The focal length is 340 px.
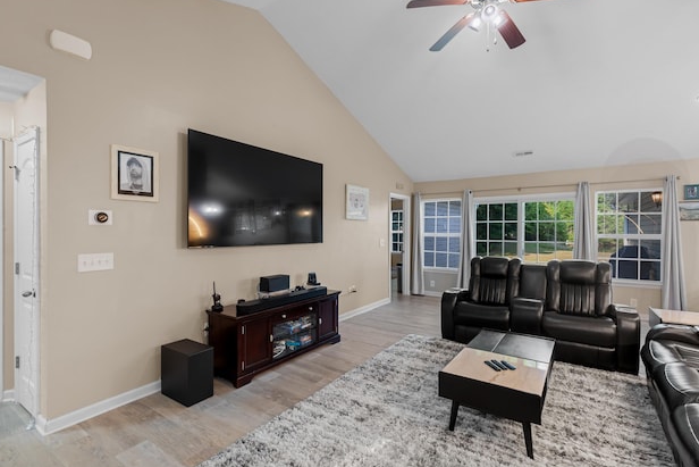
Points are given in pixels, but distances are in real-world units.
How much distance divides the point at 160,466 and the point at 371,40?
4.21 meters

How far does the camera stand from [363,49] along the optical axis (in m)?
4.03

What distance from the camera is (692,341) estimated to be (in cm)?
276

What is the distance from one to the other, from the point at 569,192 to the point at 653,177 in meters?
1.08

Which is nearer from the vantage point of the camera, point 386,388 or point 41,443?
point 41,443

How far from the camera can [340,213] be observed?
507cm

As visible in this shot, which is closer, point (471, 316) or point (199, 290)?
point (199, 290)

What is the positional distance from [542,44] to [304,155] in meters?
2.88

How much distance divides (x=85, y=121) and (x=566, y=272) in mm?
4762

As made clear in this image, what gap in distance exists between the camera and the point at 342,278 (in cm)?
511

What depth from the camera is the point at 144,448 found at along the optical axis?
7.01 ft

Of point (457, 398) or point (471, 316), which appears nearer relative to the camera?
point (457, 398)

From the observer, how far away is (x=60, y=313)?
233 cm

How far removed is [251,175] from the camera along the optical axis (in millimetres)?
3491

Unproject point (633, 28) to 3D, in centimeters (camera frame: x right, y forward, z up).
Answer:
(270, 331, 194)

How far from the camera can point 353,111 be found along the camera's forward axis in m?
5.24

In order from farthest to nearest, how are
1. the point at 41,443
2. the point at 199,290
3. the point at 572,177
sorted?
the point at 572,177
the point at 199,290
the point at 41,443

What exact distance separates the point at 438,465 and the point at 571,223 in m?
5.43

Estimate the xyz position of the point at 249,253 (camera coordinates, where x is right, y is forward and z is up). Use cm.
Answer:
(-107, 365, -22)

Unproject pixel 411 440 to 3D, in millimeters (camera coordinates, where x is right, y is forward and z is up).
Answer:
(395, 2224, -1322)

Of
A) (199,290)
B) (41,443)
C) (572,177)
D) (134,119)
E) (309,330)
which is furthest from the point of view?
(572,177)

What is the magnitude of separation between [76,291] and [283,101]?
2.82m

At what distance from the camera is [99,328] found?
252 cm
